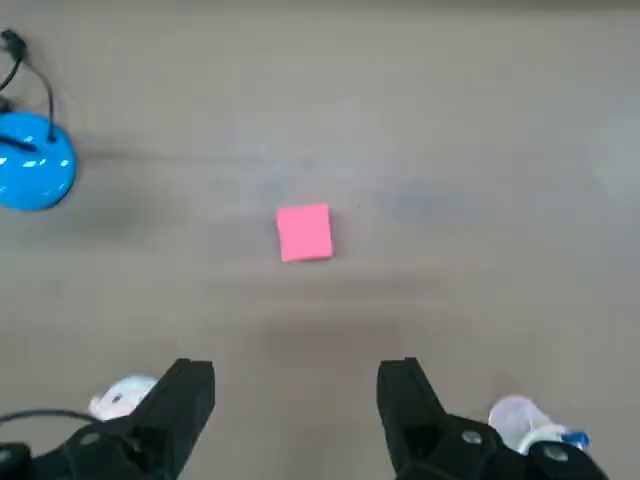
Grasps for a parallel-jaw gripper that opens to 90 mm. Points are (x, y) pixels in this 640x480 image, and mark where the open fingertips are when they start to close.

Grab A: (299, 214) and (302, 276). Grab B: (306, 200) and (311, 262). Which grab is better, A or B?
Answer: B

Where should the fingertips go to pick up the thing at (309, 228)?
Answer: [[272, 234], [337, 228]]

